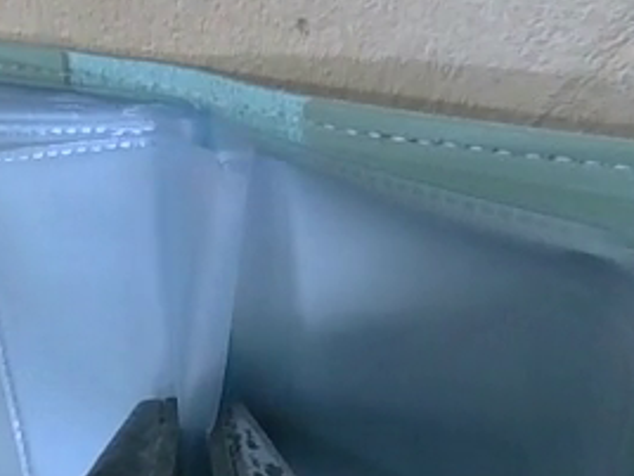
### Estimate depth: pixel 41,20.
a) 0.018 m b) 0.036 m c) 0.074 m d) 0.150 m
d)

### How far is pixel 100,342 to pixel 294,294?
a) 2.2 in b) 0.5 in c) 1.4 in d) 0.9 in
c)

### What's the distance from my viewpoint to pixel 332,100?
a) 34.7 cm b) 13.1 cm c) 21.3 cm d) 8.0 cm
b)

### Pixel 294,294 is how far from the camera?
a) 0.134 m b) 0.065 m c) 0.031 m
a)

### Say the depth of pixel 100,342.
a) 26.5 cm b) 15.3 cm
b)

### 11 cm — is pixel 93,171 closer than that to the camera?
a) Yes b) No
b)

